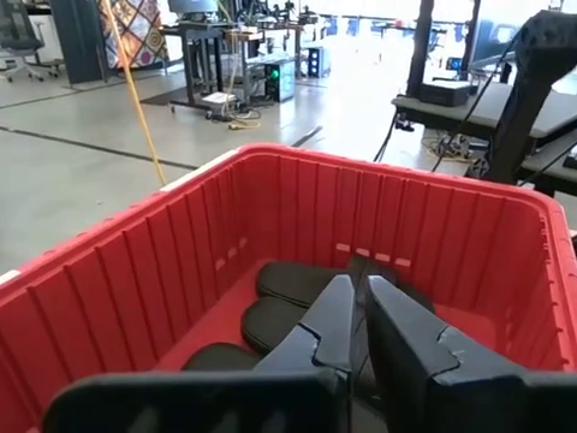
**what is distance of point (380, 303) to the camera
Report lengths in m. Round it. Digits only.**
0.09

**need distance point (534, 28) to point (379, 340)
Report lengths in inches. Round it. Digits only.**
21

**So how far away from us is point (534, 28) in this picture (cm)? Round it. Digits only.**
46

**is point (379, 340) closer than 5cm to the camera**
no

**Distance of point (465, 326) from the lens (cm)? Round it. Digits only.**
52

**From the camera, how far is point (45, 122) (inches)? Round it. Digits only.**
160

